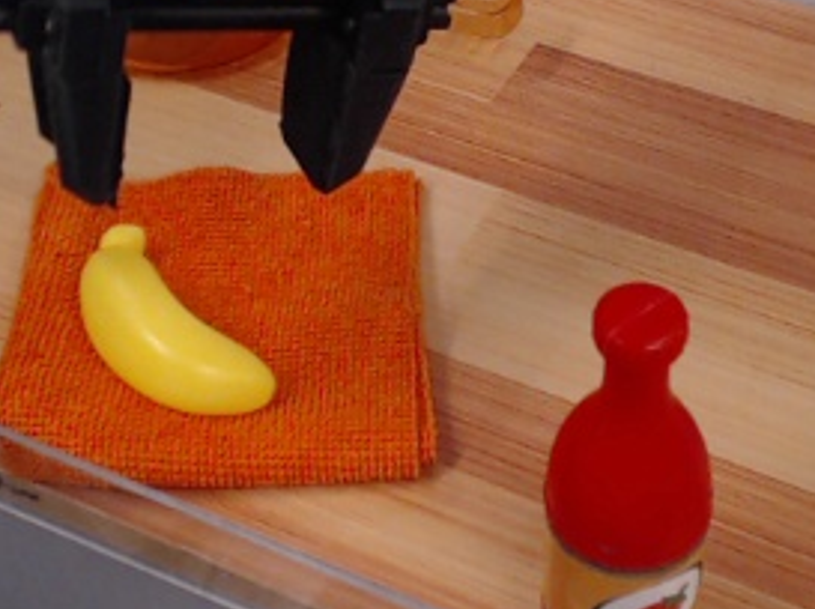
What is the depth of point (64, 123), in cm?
36.1
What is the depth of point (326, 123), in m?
0.40
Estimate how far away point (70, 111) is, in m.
0.36
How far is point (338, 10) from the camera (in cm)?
38.4
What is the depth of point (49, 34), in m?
0.35
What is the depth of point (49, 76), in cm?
35.4
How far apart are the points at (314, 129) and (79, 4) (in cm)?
7.3
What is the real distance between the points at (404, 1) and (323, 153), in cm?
4.2
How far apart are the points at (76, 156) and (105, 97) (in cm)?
1.5
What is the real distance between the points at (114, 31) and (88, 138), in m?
0.03
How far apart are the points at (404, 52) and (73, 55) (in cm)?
7.1
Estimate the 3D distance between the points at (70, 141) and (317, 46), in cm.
6.2
